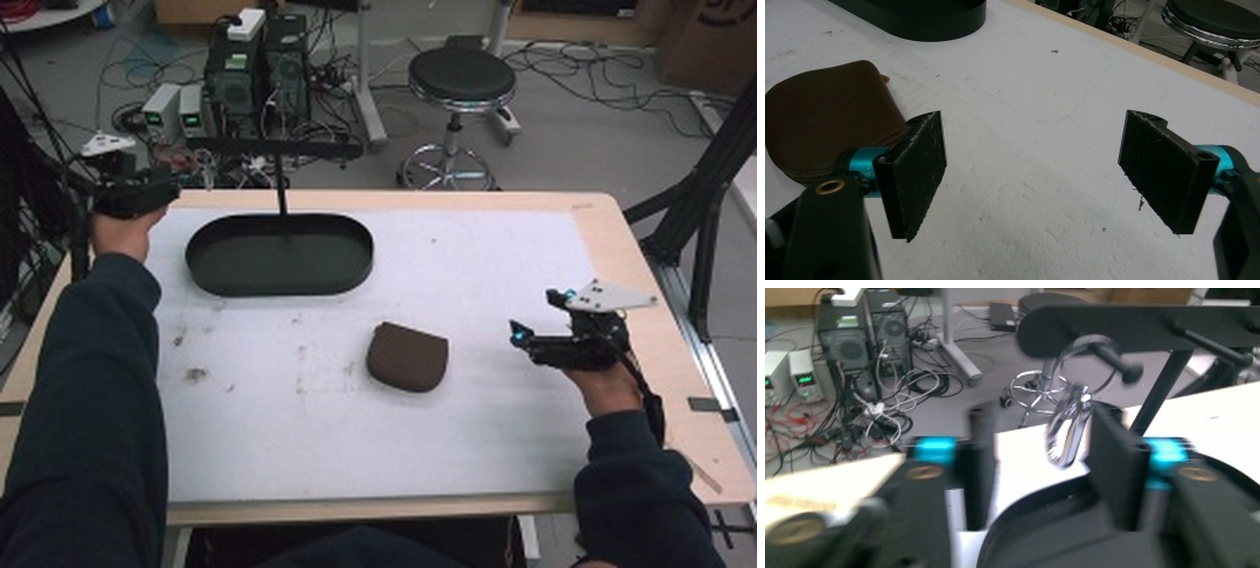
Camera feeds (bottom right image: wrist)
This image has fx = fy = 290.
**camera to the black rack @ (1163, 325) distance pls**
6 in

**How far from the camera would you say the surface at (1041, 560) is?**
9 in

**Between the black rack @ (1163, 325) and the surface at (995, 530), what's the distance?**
7 in

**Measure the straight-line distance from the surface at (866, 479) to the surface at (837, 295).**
50 in

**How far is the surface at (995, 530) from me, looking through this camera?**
10 in

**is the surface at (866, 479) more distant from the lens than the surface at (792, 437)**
no

